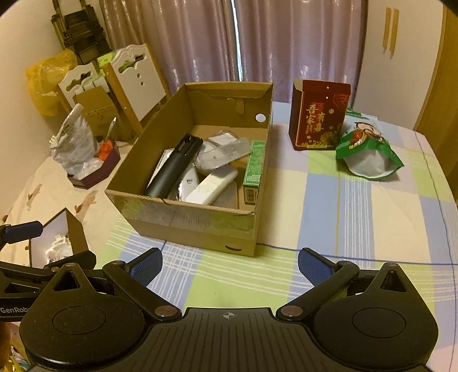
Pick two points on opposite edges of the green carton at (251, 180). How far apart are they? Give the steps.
Real size ≈ 12.1 cm
Opposite edges: (247, 204), (259, 140)
Apparent size = √((259 - 247)² + (204 - 140)²) = 65 px
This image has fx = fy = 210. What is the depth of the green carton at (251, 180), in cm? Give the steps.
Distance from the camera = focal length × real size / apparent size = 210 × 12.1 / 65 = 39.1 cm
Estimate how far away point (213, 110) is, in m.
0.490
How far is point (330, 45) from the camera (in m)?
0.953
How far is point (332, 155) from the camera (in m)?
0.432
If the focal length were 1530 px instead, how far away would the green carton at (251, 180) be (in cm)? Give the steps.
Distance from the camera = focal length × real size / apparent size = 1530 × 12.1 / 65 = 284.8 cm
